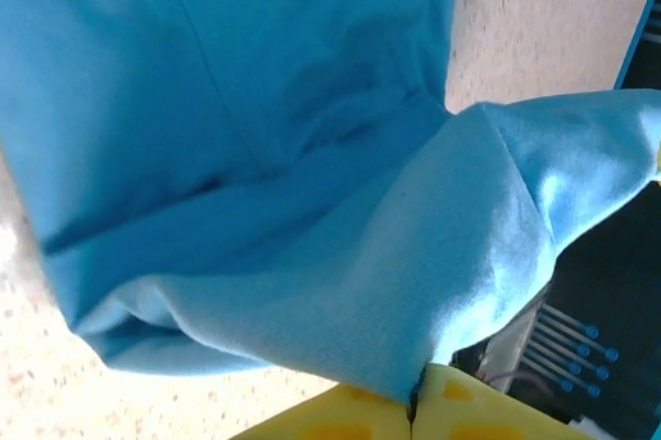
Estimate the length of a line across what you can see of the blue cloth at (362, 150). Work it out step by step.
Physical span ≈ 22.6 cm
Endpoints: (4, 150), (656, 150)
Apparent span = 656 - 4 = 652 px
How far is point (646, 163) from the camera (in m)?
0.190
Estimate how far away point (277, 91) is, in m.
0.225
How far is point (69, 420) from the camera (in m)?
0.212
